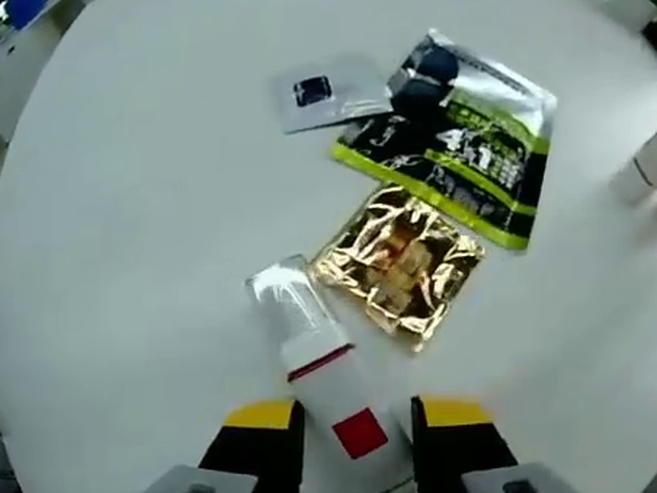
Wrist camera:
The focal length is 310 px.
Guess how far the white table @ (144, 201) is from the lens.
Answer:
Roughly 15.8 cm
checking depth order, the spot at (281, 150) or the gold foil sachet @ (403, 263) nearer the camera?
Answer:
The gold foil sachet @ (403, 263)
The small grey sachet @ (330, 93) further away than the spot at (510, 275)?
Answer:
Yes
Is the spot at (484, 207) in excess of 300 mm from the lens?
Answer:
No
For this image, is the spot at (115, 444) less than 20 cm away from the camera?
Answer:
Yes
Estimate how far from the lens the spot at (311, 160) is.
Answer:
Roughly 16.1 cm
